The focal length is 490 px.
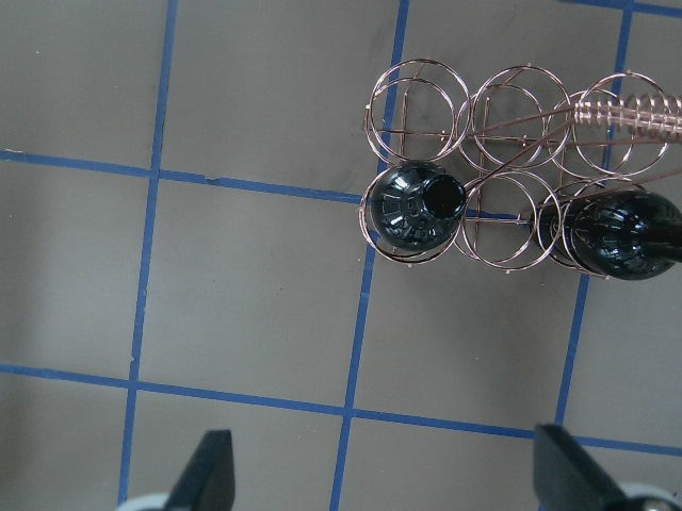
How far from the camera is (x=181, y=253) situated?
0.541 metres

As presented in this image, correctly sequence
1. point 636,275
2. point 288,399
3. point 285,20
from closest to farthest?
point 636,275
point 285,20
point 288,399

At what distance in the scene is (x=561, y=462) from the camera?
127 millimetres

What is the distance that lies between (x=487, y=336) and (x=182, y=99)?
42.1 centimetres

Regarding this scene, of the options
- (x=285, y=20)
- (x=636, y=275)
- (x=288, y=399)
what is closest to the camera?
(x=636, y=275)

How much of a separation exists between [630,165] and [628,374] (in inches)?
9.14

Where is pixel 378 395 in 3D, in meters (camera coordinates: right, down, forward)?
(0.036, 0.161, 0.554)

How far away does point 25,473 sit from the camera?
0.563m

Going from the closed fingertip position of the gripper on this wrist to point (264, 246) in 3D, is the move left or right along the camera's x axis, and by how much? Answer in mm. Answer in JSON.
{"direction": "left", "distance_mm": 101}

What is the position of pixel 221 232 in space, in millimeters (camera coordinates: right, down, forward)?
(-138, -22, 539)

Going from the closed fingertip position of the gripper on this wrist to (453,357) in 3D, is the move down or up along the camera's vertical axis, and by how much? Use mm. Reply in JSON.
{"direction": "down", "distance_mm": 57}

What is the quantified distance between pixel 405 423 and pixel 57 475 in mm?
405

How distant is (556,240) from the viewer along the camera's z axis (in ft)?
1.420

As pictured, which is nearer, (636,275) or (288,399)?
(636,275)

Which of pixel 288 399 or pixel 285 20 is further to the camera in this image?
pixel 288 399

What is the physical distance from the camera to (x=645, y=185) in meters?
0.535

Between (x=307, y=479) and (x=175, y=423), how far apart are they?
0.536 ft

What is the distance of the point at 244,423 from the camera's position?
21.93 inches

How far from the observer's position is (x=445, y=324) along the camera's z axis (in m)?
0.547

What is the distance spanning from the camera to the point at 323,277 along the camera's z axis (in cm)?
54.3

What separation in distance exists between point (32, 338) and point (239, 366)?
234 millimetres

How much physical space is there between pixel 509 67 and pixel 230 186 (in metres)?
0.311

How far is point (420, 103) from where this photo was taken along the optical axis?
0.527 metres

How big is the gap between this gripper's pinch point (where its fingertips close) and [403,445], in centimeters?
43.3

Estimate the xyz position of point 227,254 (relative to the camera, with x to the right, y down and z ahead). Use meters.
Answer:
(-0.131, 0.003, 0.541)

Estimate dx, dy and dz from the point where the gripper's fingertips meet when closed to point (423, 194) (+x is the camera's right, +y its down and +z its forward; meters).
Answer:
(0.033, -0.093, 0.122)

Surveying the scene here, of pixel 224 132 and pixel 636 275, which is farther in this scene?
pixel 224 132
